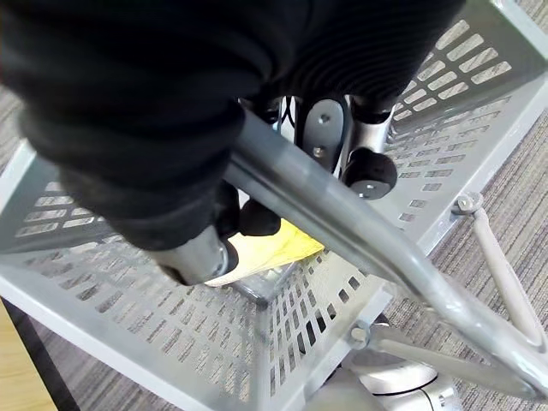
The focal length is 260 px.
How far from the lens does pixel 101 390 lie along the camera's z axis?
588 mm

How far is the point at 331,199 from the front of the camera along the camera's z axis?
8.0 centimetres

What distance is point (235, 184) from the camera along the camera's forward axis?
0.084 meters

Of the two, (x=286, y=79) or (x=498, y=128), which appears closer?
(x=286, y=79)

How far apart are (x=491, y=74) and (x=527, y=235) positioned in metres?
0.561

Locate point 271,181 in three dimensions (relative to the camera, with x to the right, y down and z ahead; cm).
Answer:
(0.1, -1.0, 7.8)

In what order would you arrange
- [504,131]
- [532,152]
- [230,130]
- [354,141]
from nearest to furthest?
[230,130]
[354,141]
[504,131]
[532,152]

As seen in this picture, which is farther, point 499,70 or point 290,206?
point 499,70

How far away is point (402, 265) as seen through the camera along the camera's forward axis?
0.088 m

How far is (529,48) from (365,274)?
20.1 centimetres

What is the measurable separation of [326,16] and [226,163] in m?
0.038

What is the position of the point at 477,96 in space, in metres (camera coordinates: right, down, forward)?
(0.192, -0.110, 0.236)

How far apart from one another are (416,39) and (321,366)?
0.203 m

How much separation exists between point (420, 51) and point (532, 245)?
29.67 inches

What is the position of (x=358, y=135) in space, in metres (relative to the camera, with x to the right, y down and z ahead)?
(0.038, -0.034, 0.108)

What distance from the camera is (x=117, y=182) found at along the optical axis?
0.180 feet

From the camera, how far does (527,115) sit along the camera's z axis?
175mm

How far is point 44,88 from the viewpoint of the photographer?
0.042 m

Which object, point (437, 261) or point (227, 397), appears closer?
point (227, 397)

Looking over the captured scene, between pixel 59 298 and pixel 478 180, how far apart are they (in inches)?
12.16

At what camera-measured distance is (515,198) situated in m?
0.588

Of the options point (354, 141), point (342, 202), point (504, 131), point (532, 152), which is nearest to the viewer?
point (342, 202)

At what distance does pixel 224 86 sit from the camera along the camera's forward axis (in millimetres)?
50
